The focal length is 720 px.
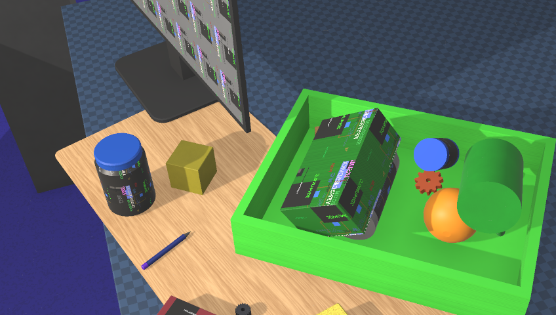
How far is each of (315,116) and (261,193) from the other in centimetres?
20.9

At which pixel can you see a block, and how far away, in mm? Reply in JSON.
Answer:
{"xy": [191, 167], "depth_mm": 1095}

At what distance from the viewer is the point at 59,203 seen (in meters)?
2.262

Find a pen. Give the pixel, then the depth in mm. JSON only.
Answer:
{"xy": [164, 251], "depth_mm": 1042}

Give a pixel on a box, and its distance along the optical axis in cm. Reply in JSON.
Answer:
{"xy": [342, 174], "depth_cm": 93.5}

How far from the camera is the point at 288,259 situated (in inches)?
39.48

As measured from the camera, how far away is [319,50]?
138.9 centimetres

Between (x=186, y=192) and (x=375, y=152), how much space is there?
32.6 centimetres

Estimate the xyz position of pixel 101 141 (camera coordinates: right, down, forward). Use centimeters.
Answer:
(-26.0, -2.4, 106.0)

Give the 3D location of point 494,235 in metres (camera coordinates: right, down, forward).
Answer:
(0.312, 0.113, 1.034)

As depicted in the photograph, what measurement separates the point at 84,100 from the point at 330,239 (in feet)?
1.966

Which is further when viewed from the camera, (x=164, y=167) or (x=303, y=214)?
(x=164, y=167)

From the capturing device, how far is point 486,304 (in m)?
0.911

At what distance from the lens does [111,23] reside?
4.910 feet

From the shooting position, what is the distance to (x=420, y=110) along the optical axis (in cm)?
124.7

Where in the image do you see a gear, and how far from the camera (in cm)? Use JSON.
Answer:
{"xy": [431, 185], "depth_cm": 103.2}

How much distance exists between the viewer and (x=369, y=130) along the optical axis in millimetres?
969

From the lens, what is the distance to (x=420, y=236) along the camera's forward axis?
3.415 feet

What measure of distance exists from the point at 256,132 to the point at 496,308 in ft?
1.655

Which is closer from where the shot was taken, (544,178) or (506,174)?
(506,174)
